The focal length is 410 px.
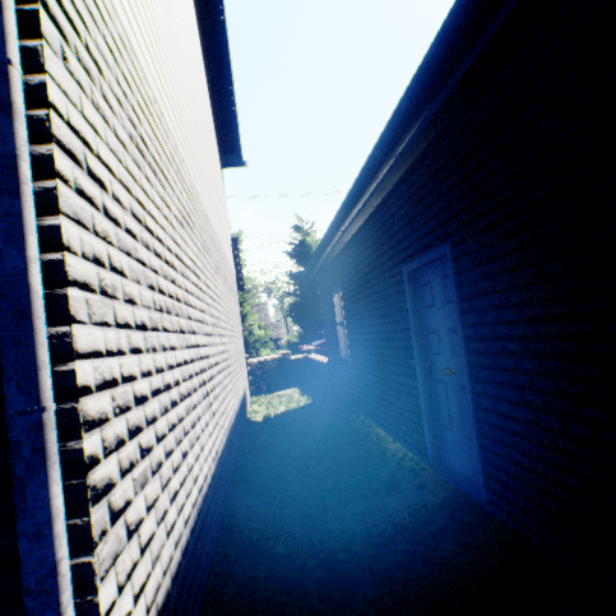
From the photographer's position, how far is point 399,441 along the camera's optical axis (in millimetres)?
6067

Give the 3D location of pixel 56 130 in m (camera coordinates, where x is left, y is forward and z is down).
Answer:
(0.82, 1.39, -0.58)

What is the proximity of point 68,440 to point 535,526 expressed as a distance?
118 inches

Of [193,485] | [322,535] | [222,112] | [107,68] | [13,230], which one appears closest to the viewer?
[13,230]

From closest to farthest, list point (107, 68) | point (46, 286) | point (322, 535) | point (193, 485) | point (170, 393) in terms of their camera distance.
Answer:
point (46, 286)
point (107, 68)
point (170, 393)
point (193, 485)
point (322, 535)

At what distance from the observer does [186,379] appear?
299 centimetres

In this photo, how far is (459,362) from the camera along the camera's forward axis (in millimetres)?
3857

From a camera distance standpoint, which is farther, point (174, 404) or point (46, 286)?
point (174, 404)

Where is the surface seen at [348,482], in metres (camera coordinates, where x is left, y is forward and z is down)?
(-0.47, 4.53, 1.97)

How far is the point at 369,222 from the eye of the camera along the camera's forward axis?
6.00 m

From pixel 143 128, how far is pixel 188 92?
10.7 feet

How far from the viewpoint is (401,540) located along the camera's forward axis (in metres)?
3.36

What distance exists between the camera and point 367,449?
5793mm

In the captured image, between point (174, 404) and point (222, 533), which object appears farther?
point (222, 533)

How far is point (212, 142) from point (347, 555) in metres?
8.21

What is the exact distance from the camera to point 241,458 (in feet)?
20.3

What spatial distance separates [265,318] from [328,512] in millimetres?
47209

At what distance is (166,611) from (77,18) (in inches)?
102

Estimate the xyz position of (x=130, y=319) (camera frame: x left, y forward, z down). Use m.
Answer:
(0.80, 1.90, 0.06)

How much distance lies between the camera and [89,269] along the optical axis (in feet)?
4.97

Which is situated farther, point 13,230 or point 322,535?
point 322,535

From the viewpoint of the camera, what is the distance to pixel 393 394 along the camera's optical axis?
5.78 meters

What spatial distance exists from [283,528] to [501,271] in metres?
2.81
